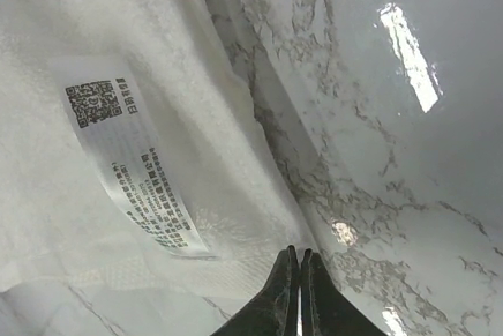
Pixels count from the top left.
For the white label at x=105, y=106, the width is 21 millimetres.
